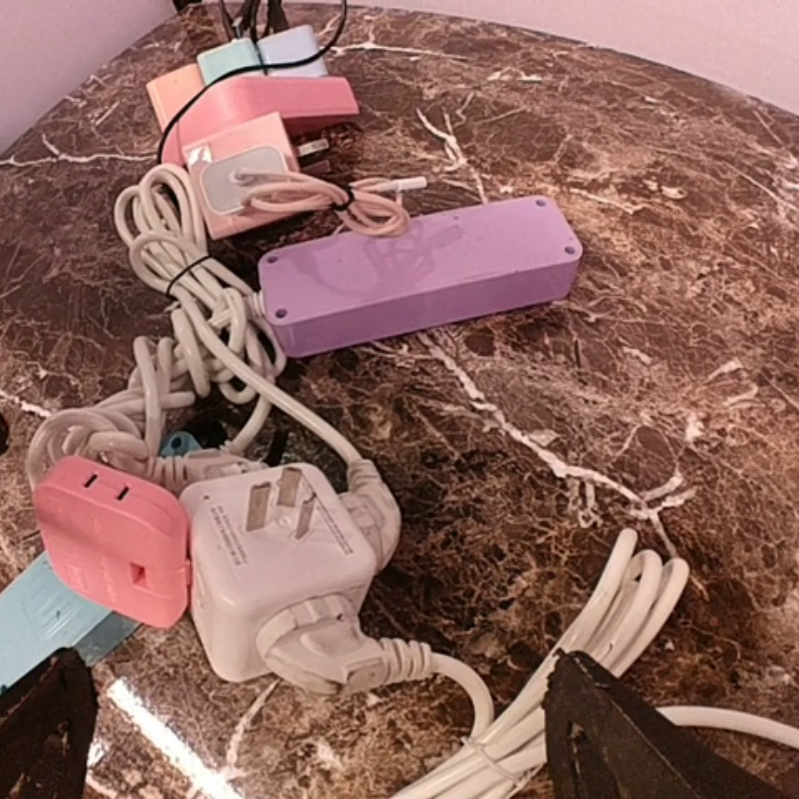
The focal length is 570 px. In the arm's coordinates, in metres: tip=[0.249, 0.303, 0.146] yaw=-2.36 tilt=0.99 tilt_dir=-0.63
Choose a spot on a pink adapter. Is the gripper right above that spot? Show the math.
Pink adapter: pixel (115, 541)
Spot straight below the gripper: (402, 694)
Offset right in the picture ≈ -0.082 m
Offset up in the picture ≈ 0.046 m
Picture right, in the arm's axes = (cos(yaw), sin(yaw)) = (cos(-2.36), sin(-2.36)) = (-0.710, -0.704)
Picture up, in the arm's axes = (-sin(yaw), cos(yaw)) = (0.704, -0.710)
Move = offset right × picture right + offset up × picture up = -0.082 × (-0.710, -0.704) + 0.046 × (0.704, -0.710) = (0.091, 0.025) m
Goal = tip + move = (0.249, 0.303) + (0.091, 0.025) = (0.340, 0.328) m
Length of the move = √(0.091² + 0.025²) = 0.094 m
Lined up (within 0.02 m)? 0.094 ≥ 0.02, so no
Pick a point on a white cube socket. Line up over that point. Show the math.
White cube socket: pixel (278, 558)
Spot straight below the gripper: (402, 694)
Offset right in the picture ≈ -0.030 m
Offset up in the picture ≈ 0.044 m
Picture right, in the arm's axes = (cos(yaw), sin(yaw)) = (cos(-2.36), sin(-2.36)) = (-0.710, -0.704)
Picture up, in the arm's axes = (-sin(yaw), cos(yaw)) = (0.704, -0.710)
Move = offset right × picture right + offset up × picture up = -0.030 × (-0.710, -0.704) + 0.044 × (0.704, -0.710) = (0.052, -0.010) m
Goal = tip + move = (0.249, 0.303) + (0.052, -0.010) = (0.301, 0.293) m
Length of the move = √(0.052² + (-0.010)²) = 0.053 m
Lined up before moving (within 0.02 m)? 0.053 ≥ 0.02, so no
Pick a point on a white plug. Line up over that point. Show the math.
White plug: pixel (328, 640)
Spot straight below the gripper: (402, 694)
Offset right in the picture ≈ -0.015 m
Offset up in the picture ≈ 0.018 m
Picture right, in the arm's axes = (cos(yaw), sin(yaw)) = (cos(-2.36), sin(-2.36)) = (-0.710, -0.704)
Picture up, in the arm's axes = (-sin(yaw), cos(yaw)) = (0.704, -0.710)
Move = offset right × picture right + offset up × picture up = -0.015 × (-0.710, -0.704) + 0.018 × (0.704, -0.710) = (0.023, -0.002) m
Goal = tip + move = (0.249, 0.303) + (0.023, -0.002) = (0.272, 0.301) m
Length of the move = √(0.023² + (-0.002)²) = 0.023 m
Lined up before moving (within 0.02 m)? 0.023 ≥ 0.02, so no
